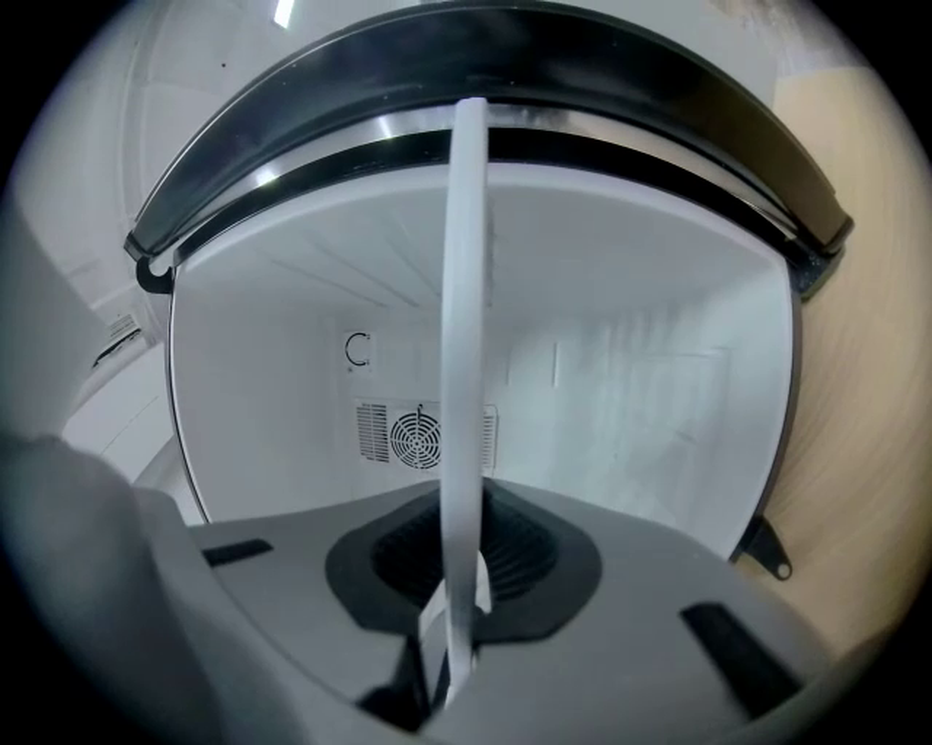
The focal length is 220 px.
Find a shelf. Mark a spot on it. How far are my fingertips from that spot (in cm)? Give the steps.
Where the fingertips would meet: pixel (455, 476), depth ≈ 10.7 cm
Shelf: pixel (468, 293), depth ≈ 6.9 cm
Ahead = object depth - fingertip depth = 6.9 - 10.7 = -3.8 cm
Right of the fingertips ≈ 0.7 cm
Down from the fingertips ≈ -7.9 cm
Straight-line distance = sqrt(ahead^2 + right^2 + down^2) = sqrt((-3.8)^2 + 0.7^2 + (-7.9)^2) = 8.8 cm
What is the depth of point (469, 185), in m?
0.07
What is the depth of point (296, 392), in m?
0.22
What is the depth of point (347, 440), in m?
0.25
